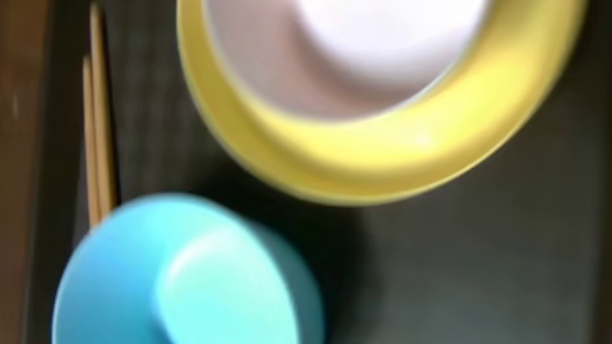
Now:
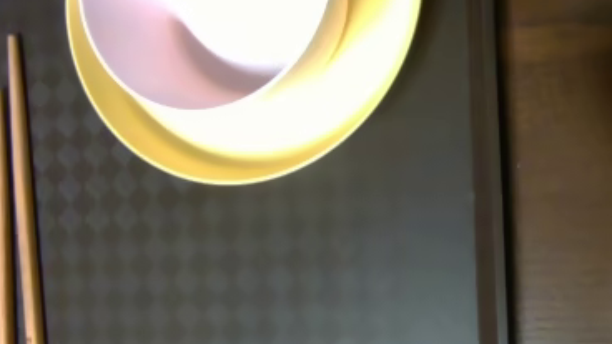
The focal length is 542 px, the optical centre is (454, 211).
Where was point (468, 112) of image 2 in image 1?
[600, 156]
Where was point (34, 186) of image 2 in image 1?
[117, 166]
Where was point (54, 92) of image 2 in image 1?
[151, 70]
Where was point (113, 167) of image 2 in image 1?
[203, 158]
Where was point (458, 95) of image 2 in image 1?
[592, 136]
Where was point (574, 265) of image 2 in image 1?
out of view
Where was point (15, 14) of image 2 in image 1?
out of view
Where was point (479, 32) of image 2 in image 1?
out of view
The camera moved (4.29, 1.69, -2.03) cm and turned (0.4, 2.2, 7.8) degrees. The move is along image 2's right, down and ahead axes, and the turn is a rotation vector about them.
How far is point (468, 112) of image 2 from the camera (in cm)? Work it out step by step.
Same point in image 1: (600, 156)
Lens distortion: small
Corrected for the turn = (600, 156) rotated by (-0.4, -2.2, -7.8) degrees = (569, 143)
Disparity in x = 569 - 468 = 101 px
Pixels from centre = 569 - 454 = 115 px
Depth = (focal length * move right - pixels from centre * move ahead) / disparity = (542 * 4.29 - 115 * (-2.03)) / 101 = (2325.18 - (-233.45)) / 101 = 2558.63 / 101 = 25.3 cm
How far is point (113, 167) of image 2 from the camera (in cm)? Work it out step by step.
Same point in image 1: (203, 158)
Lens distortion: small
Corrected for the turn = (203, 158) rotated by (-0.4, -2.2, -7.8) degrees = (173, 197)
Disparity in x = 173 - 113 = 60 px
Pixels from centre = 173 - 454 = -281 px
Depth = (focal length * move right - pixels from centre * move ahead) / disparity = (542 * 4.29 - (-281) * (-2.03)) / 60 = (2325.18 - 570.43) / 60 = 1754.75 / 60 = 29.2 cm
